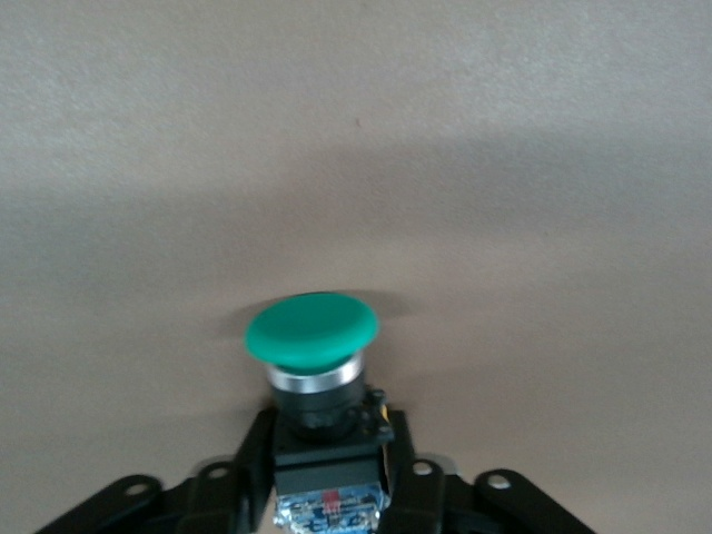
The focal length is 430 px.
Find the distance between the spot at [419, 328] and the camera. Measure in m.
Approx. 0.150 m.
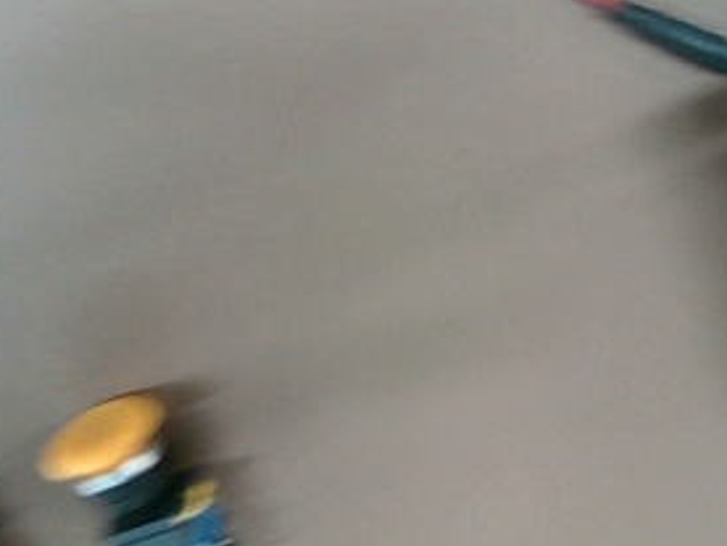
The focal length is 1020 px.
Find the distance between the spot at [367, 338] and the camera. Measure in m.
Approx. 0.367 m.
